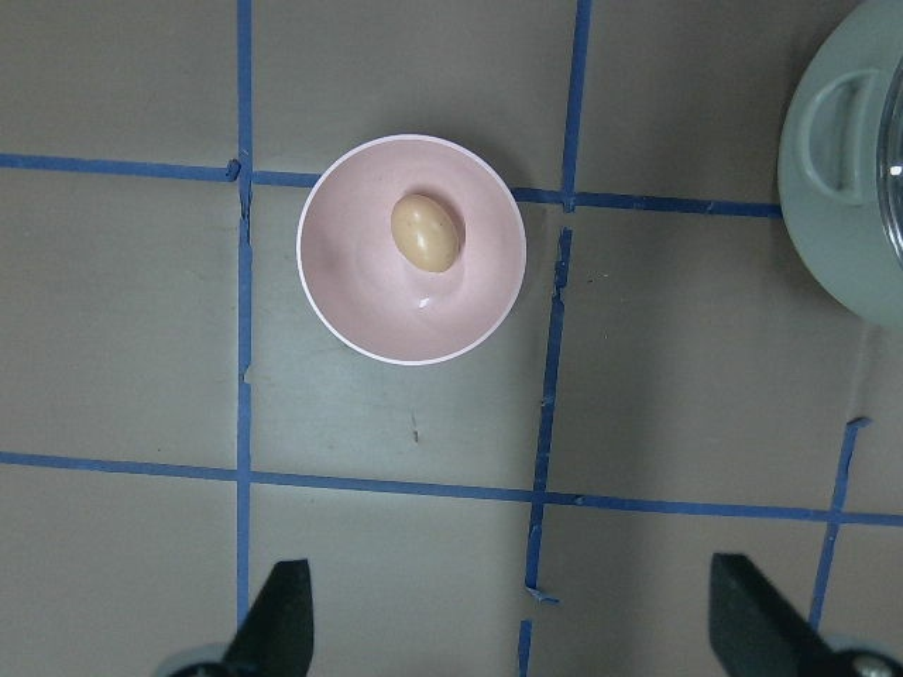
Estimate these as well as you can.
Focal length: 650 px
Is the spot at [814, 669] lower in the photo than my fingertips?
Yes.

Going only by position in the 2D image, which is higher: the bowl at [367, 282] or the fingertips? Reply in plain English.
The bowl at [367, 282] is higher in the 2D image.

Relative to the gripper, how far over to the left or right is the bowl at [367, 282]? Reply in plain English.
In the left-right direction, the bowl is displaced from the claw by 78mm left.

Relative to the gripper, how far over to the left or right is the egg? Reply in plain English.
In the left-right direction, the egg is displaced from the claw by 32mm left.

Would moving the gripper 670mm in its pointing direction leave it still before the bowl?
No

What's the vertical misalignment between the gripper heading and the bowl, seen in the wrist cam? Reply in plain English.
The end-effector-frame vertical offset from the gripper line to the bowl comes out to 66mm up.

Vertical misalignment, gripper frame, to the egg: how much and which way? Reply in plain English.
The TCP, moving up or down in the tool frame to center on the egg, needs to go 101mm up.

